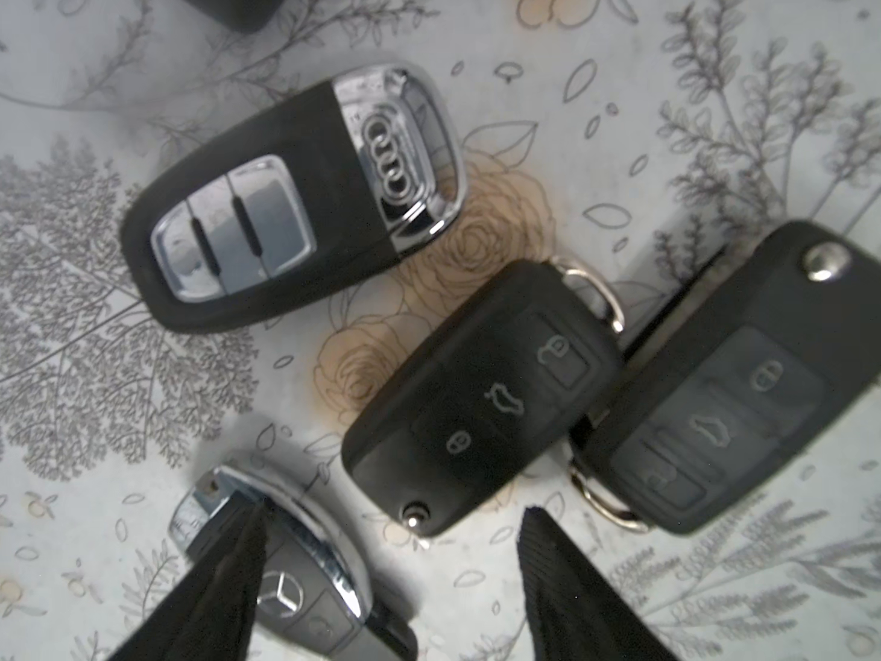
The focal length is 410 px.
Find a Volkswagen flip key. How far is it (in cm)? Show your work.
Pixel: (483, 400)
Edge pixels: (372, 502), (585, 303)
Apparent size = √((585 − 372)² + (502 − 303)²) = 291 px
Physical size ≈ 6.3 cm
Distance from the camera = focal length × physical size / apparent size = 410 × 6.3 / 291 = 8.9 cm
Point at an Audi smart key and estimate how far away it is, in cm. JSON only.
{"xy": [295, 199], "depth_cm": 8.5}
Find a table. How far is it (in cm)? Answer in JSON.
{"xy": [6, 438], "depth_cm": 12.6}
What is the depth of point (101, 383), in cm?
11.7
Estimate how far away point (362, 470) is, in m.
0.09
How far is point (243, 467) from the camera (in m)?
0.11
